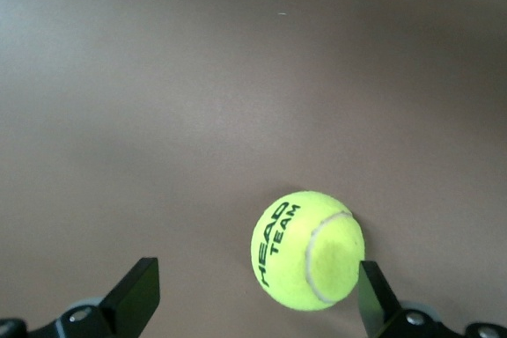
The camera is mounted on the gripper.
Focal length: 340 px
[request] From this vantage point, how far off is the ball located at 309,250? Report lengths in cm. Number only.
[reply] 18.4
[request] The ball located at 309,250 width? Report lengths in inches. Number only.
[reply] 2.7
